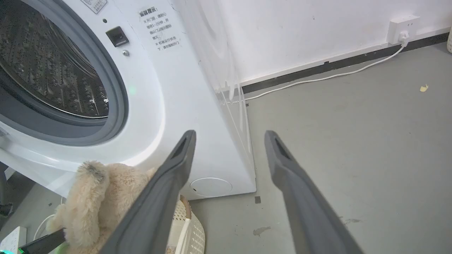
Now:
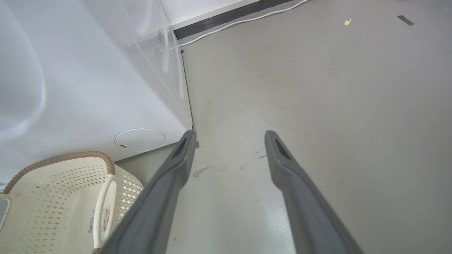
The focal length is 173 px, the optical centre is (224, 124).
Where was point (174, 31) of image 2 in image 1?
[242, 87]
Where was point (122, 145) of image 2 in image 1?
[194, 189]
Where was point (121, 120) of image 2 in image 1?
[202, 169]
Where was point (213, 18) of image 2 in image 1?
[277, 78]
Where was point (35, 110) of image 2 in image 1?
[143, 154]
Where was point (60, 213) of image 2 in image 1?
hidden
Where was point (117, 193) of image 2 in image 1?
[189, 237]
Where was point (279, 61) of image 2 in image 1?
[346, 123]
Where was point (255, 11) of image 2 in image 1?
[318, 73]
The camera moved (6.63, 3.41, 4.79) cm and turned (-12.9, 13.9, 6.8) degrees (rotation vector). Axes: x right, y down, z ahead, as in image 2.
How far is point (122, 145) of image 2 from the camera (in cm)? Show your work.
Same point in image 1: (194, 189)
Lens distortion: small
With the camera's turn undone = (194, 189) rotated by (12.9, -13.9, -6.8) degrees = (157, 156)
Disparity in x = 157 - 122 = 35 px
Pixels from centre = 157 - 224 = -67 px
Depth = (focal length · move right - pixels from centre · move ahead) / disparity = (173 · 6.63 - (-67) · 4.79) / 35 = (1146.99 - (-320.93)) / 35 = 1467.92 / 35 = 41.9 cm
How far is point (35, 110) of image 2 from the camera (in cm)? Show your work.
Same point in image 1: (143, 154)
Lens distortion: too large to triangulate
Estimated depth ≈ 28.6 cm
